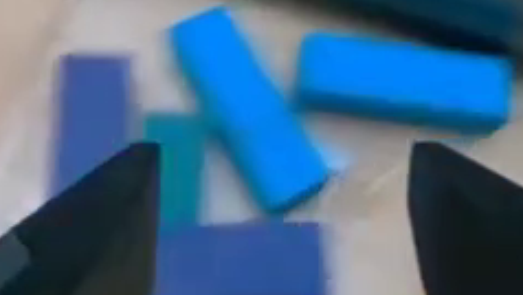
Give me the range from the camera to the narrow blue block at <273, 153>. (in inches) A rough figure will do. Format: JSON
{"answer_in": 9}
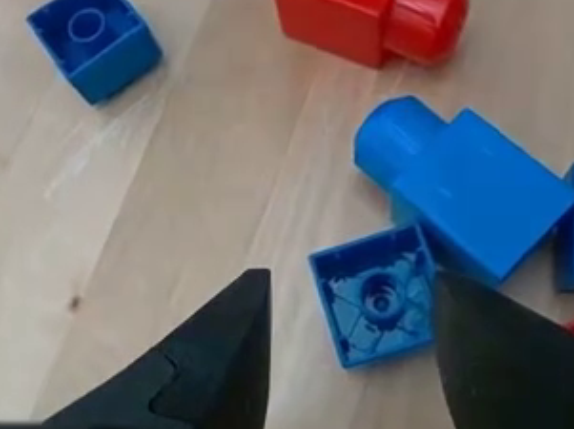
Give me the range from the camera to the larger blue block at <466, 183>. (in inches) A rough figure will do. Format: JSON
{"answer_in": 6}
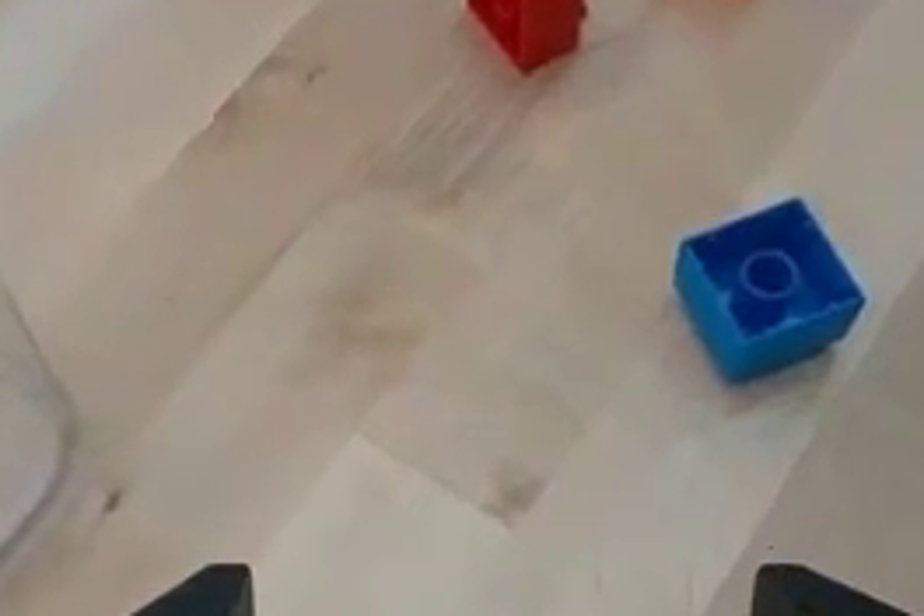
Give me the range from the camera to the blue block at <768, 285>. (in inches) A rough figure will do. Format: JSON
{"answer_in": 11}
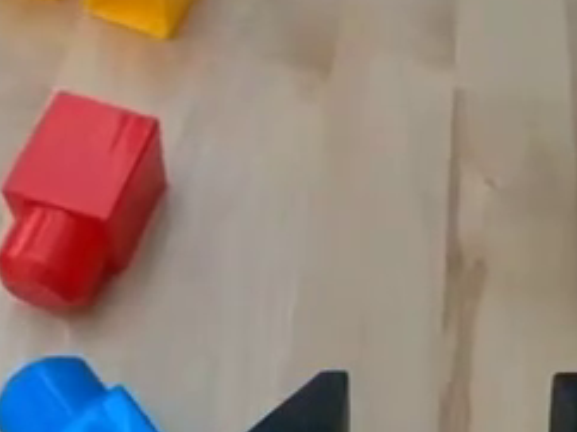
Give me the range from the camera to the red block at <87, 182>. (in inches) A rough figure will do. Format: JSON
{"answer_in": 8}
